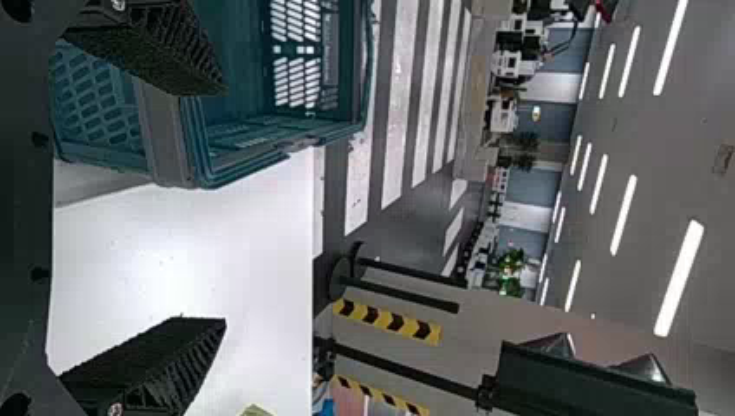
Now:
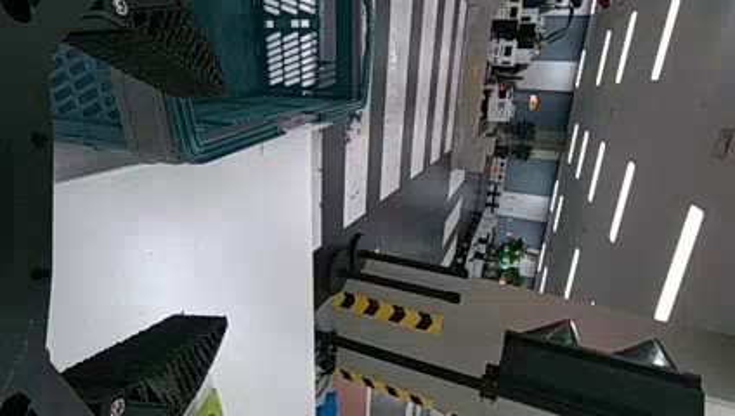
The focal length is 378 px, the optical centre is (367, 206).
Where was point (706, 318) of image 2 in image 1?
[705, 333]
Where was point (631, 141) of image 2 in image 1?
[633, 155]
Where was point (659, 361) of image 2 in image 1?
[655, 376]
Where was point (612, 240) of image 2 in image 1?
[613, 252]
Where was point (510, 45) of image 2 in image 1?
[514, 57]
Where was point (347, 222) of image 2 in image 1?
[348, 230]
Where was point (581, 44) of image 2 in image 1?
[585, 56]
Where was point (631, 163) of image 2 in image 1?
[633, 177]
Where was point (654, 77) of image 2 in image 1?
[656, 91]
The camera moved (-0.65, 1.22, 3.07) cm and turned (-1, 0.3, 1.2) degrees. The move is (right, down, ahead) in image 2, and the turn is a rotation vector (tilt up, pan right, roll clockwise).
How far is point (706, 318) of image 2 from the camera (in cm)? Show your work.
In image 1: (705, 333)
Lens distortion: small
Corrected for the turn = (705, 333) rotated by (1, -0.3, -1.2) degrees = (702, 318)
Disparity in x = 702 - 706 = -4 px, too small to triangulate
Estimated depth ≈ 296.2 cm
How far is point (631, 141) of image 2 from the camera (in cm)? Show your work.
In image 1: (633, 155)
Lens distortion: small
Corrected for the turn = (633, 155) rotated by (1, -0.3, -1.2) degrees = (630, 143)
Disparity in y = 143 - 141 = 2 px, too small to triangulate
Estimated depth ≈ 576.2 cm
